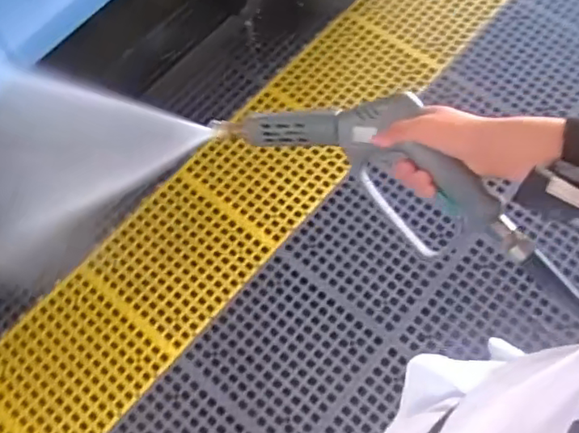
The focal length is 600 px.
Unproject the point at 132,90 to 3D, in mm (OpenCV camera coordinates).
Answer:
(-431, -345, 1644)

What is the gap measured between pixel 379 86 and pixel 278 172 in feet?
4.385

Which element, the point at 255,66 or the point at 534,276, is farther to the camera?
the point at 255,66

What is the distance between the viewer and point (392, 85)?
6.024ft

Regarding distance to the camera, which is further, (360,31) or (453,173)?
(360,31)

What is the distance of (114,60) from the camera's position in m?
1.562

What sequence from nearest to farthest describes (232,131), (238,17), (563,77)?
(232,131), (238,17), (563,77)

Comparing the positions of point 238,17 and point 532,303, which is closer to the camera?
point 532,303

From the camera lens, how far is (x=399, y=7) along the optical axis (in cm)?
192.2

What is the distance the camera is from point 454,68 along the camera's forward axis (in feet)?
6.049

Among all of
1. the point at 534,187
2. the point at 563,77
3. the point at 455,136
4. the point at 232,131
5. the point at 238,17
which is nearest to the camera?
the point at 534,187

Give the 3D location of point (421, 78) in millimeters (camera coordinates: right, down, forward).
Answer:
(407, -424, 1843)

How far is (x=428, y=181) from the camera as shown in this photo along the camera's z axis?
61.5cm

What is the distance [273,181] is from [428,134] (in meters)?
0.162

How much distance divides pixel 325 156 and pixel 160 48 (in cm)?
110.9

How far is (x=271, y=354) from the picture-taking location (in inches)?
20.77

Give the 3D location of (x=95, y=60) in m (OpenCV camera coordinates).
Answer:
(-0.503, -0.403, 1.550)

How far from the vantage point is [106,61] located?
1.561 meters

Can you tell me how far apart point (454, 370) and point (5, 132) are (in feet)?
2.902

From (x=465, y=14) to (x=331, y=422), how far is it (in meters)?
1.687

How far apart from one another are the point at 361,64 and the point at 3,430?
1.438 meters

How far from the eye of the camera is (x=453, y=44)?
1866 mm

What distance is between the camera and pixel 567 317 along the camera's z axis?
22.98 inches
